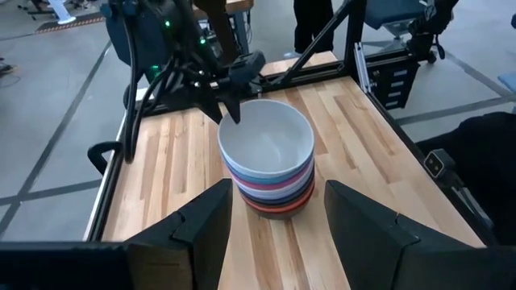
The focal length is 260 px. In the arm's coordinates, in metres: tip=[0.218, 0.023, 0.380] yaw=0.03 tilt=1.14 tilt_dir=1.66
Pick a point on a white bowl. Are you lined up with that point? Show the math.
White bowl: at (268, 143)
Going straight down, the gripper lands: below the image
Offset right in the image ≈ -0.029 m
Offset up in the image ≈ 0.270 m
Image right, in the arm's axes = (cos(yaw), sin(yaw)) = (cos(0.03), sin(0.03)) = (1.000, 0.030)
Image up, in the arm's axes = (-sin(yaw), cos(yaw)) = (-0.030, 1.000)
Move = offset right · image right + offset up · image up = -0.029 · (1.000, 0.030) + 0.270 · (-0.030, 1.000) = (-0.037, 0.269) m
New position = tip + move = (0.218, 0.023) + (-0.037, 0.269) = (0.181, 0.292) m
Length of the move = √((-0.037)² + 0.269²) = 0.272 m
Lined up (within 0.02 m)? 0.272 ≥ 0.02, so no
